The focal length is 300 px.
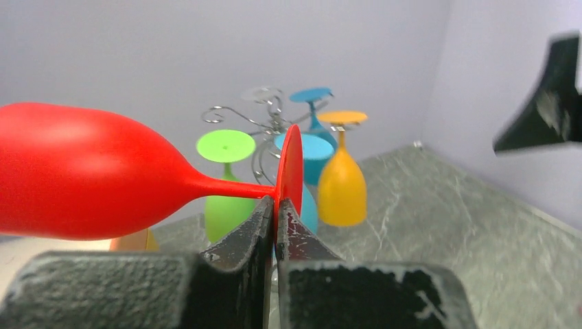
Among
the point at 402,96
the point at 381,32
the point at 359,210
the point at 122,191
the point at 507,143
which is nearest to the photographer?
the point at 122,191

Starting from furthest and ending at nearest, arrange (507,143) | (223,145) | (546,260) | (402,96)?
(402,96) > (546,260) > (223,145) > (507,143)

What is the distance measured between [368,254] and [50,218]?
0.599 meters

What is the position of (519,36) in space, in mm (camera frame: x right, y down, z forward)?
(554, -314, 707)

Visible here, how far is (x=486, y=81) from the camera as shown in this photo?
0.805m

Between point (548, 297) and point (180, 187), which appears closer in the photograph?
point (180, 187)

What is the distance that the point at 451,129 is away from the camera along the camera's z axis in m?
0.945

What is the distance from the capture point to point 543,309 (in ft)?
1.727

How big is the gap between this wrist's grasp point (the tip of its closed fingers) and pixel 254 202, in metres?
0.301

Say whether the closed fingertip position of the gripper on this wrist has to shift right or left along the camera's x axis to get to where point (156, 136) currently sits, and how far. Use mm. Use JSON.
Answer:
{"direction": "left", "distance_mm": 70}

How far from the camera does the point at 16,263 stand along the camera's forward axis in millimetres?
339

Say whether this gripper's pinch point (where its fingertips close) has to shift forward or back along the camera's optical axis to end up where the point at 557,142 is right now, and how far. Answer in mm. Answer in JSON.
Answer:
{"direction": "forward", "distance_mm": 119}

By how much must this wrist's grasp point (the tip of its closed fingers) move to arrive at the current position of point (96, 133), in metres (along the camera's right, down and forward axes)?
(-0.094, -0.034, 0.003)

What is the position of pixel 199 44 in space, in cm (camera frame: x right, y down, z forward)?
(-18.4, -24.8, 59.8)

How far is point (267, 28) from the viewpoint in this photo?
2.100 ft

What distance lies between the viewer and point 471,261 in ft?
2.028

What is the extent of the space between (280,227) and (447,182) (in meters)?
0.880

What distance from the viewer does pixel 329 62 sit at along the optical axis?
2.447ft

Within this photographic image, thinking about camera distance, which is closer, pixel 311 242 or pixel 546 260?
pixel 311 242

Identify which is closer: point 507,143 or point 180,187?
point 180,187

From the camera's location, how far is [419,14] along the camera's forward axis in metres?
0.792

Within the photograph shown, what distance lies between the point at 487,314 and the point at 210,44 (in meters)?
0.734

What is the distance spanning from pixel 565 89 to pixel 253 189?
0.966 feet

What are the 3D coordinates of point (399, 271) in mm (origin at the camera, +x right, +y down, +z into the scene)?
(12, 12, 33)

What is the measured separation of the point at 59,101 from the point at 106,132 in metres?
0.519

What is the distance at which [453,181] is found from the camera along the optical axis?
856mm

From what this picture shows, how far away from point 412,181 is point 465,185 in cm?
14.6
